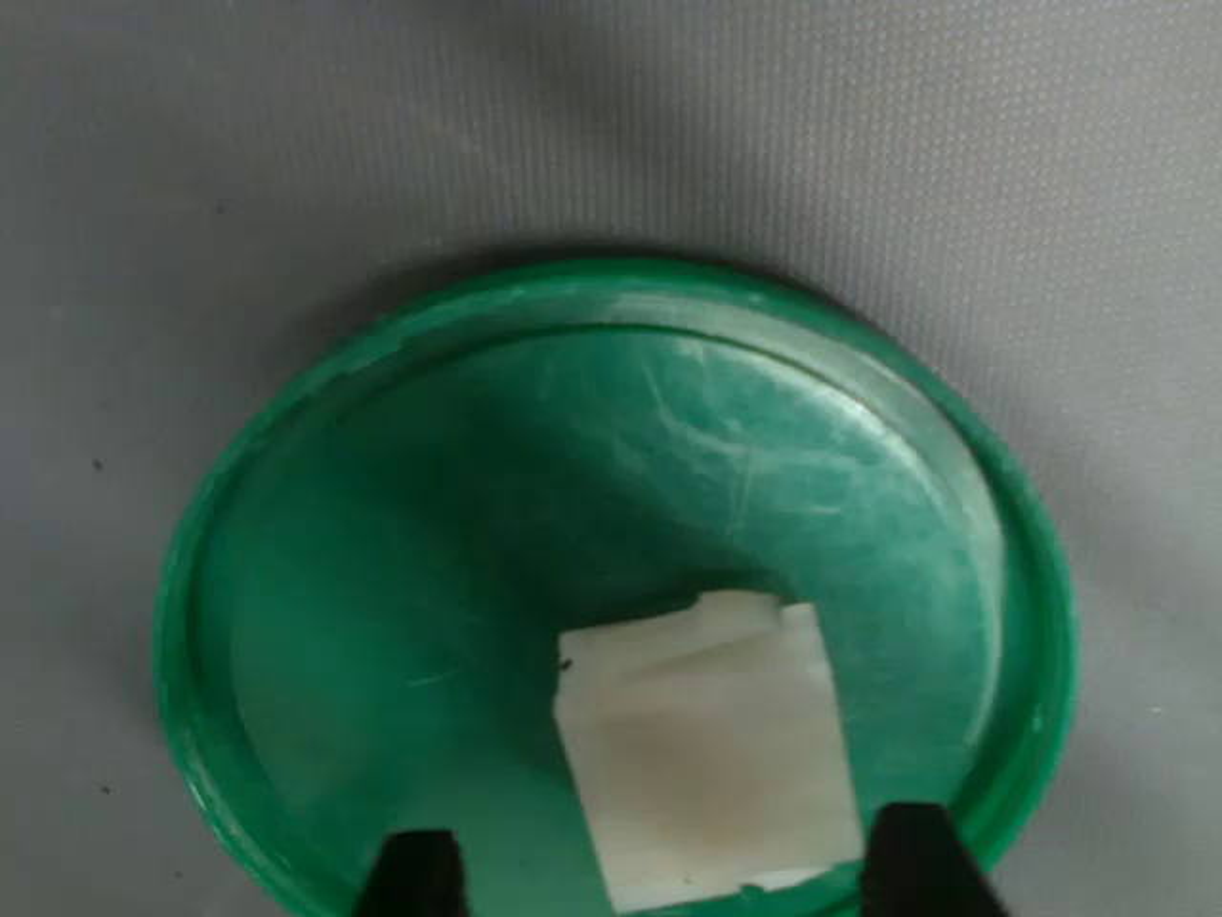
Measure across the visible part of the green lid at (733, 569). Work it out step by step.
Actual span ~ 8.8 cm
Edges: (153, 643), (1053, 529)
Span in pixels = sqrt((1053 - 153)**2 + (643 - 529)**2) = 907 px
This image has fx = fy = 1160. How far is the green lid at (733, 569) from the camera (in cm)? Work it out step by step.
Depth = focal length * actual span / span in pixels = 1160 * 8.8 / 907 = 11.3 cm
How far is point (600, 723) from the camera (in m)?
0.112
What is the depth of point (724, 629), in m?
0.111
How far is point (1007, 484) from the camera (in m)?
0.110
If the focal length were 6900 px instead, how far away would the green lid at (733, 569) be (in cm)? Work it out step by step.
Depth = focal length * actual span / span in pixels = 6900 * 8.8 / 907 = 66.9 cm
